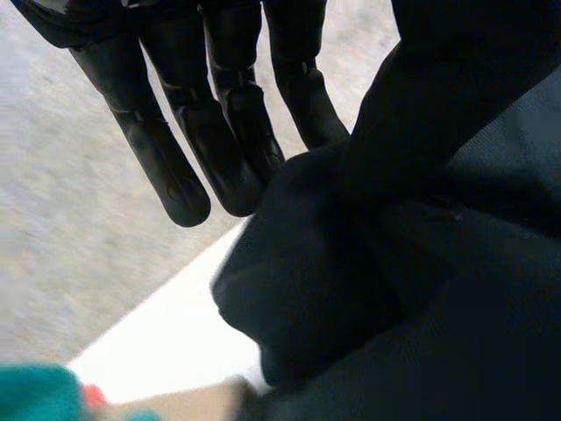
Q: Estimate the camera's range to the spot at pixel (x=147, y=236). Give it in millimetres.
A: 508 millimeters
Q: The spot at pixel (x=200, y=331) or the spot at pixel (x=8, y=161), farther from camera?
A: the spot at pixel (x=8, y=161)
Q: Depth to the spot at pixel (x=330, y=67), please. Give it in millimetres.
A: 635 millimeters
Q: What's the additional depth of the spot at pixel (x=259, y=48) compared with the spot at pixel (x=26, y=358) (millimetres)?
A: 124 millimeters
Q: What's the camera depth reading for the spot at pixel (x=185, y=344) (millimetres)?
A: 314 millimeters
